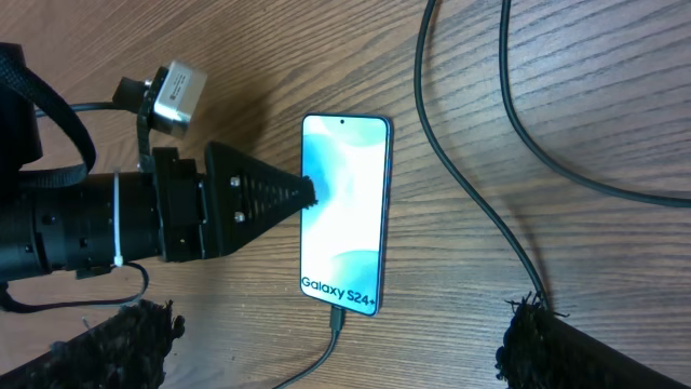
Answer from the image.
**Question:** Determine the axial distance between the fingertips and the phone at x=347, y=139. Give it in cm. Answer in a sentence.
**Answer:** The remaining forward travel before the fingers are even with the phone at x=347, y=139 is 18.6 cm.

